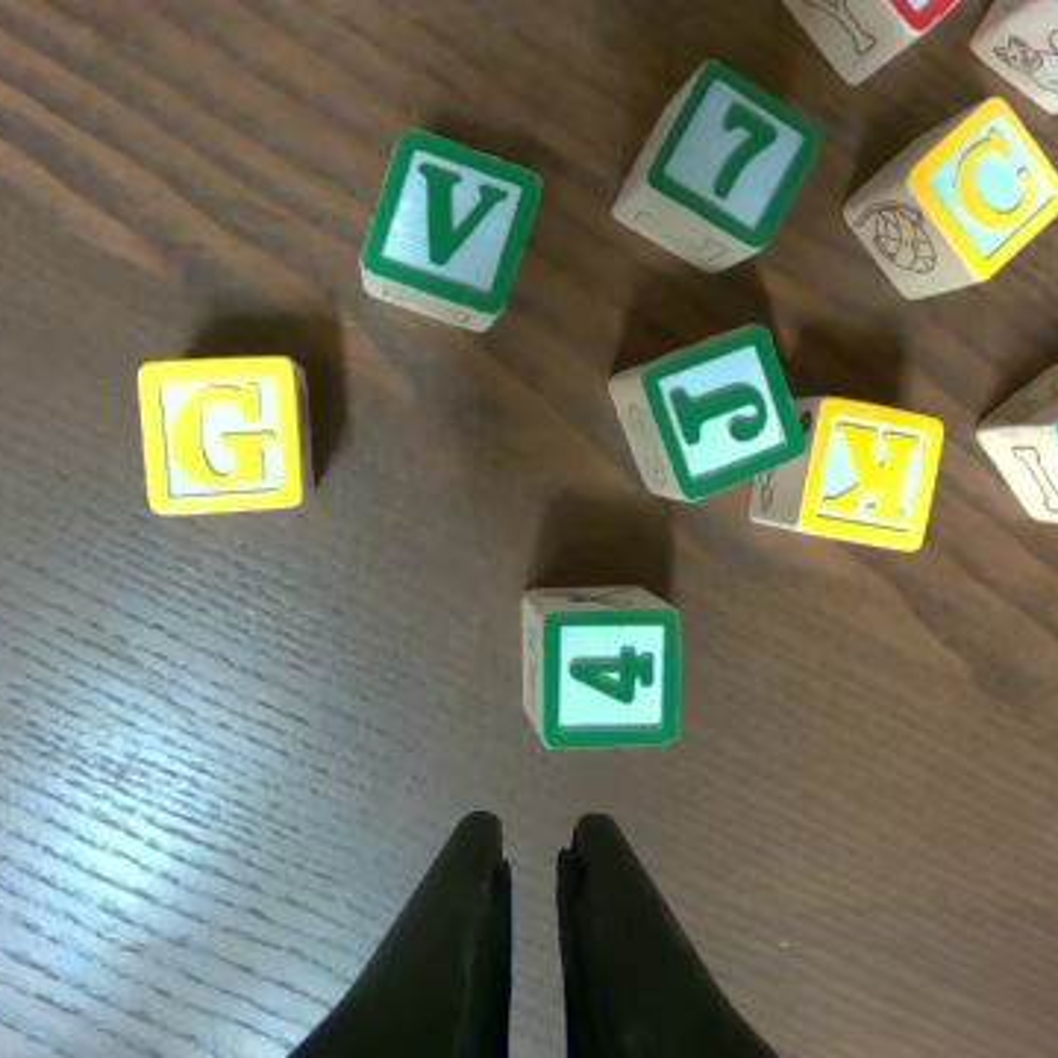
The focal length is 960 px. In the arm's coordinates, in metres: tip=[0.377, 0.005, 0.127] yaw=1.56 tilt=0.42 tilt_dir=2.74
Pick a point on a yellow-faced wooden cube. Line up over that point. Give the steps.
Yellow-faced wooden cube: pixel (221, 407)
Where the gripper would land: (426, 632)
Error right in the picture ≈ -0.043 m
Error up in the picture ≈ 0.051 m
Picture right, in the arm's axes = (cos(yaw), sin(yaw)) = (cos(1.56), sin(1.56)) = (0.011, 1.000)
Picture up, in the arm's axes = (-sin(yaw), cos(yaw)) = (-1.000, 0.011)
Move = error right * picture right + error up * picture up = -0.043 * (0.011, 1.000) + 0.051 * (-1.000, 0.011) = (-0.051, -0.042) m
New position = tip + move = (0.377, 0.005) + (-0.051, -0.042) = (0.326, -0.037) m
Length of the move = sqrt((-0.051)^2 + (-0.042)^2) = 0.066 m
Lined up to begin with (within 0.02 m)? 0.066 >= 0.02, so no
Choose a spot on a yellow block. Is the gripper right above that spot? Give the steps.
Yellow block: pixel (868, 489)
Where the gripper would land: (426, 632)
Error right in the picture ≈ 0.095 m
Error up in the picture ≈ 0.035 m
Picture right, in the arm's axes = (cos(yaw), sin(yaw)) = (cos(1.56), sin(1.56)) = (0.011, 1.000)
Picture up, in the arm's axes = (-sin(yaw), cos(yaw)) = (-1.000, 0.011)
Move = error right * picture right + error up * picture up = 0.095 * (0.011, 1.000) + 0.035 * (-1.000, 0.011) = (-0.034, 0.095) m
New position = tip + move = (0.377, 0.005) + (-0.034, 0.095) = (0.343, 0.100) m
Length of the move = sqrt((-0.034)^2 + 0.095^2) = 0.101 m
Lined up (within 0.02 m)? 0.101 >= 0.02, so no
